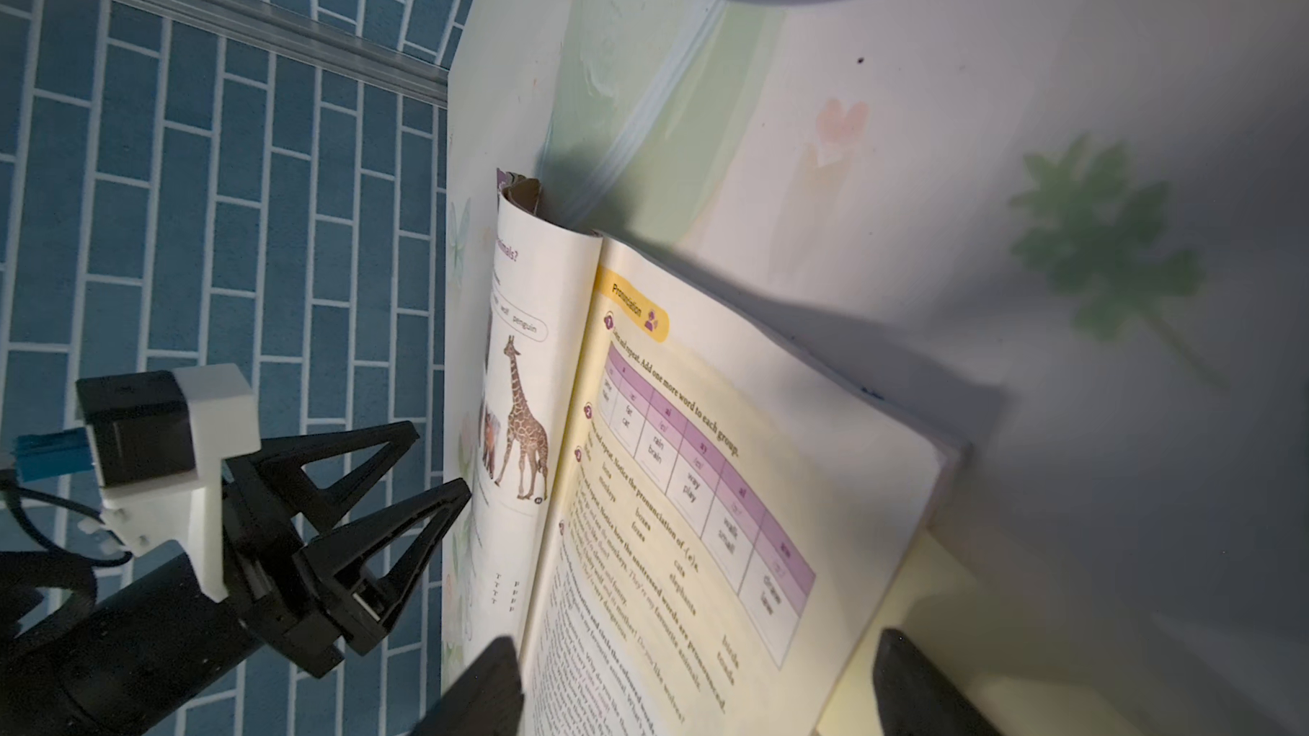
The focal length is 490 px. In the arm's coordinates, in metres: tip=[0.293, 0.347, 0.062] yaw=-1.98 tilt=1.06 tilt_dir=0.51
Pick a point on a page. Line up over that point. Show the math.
Page: at (746, 489)
Spot straight below the gripper: (835, 602)
Offset right in the picture ≈ -0.026 m
Offset up in the picture ≈ 0.023 m
Picture right, in the arm's axes = (cos(yaw), sin(yaw)) = (cos(-1.98), sin(-1.98)) = (-0.398, -0.917)
Picture up, in the arm's axes = (-sin(yaw), cos(yaw)) = (0.917, -0.398)
Move = offset right × picture right + offset up × picture up = -0.026 × (-0.398, -0.917) + 0.023 × (0.917, -0.398) = (0.031, 0.015) m
Goal = tip + move = (0.293, 0.347) + (0.031, 0.015) = (0.324, 0.362) m
Distance to move = √(0.031² + 0.015²) = 0.034 m
Lined up already (within 0.02 m)? 0.034 ≥ 0.02, so no
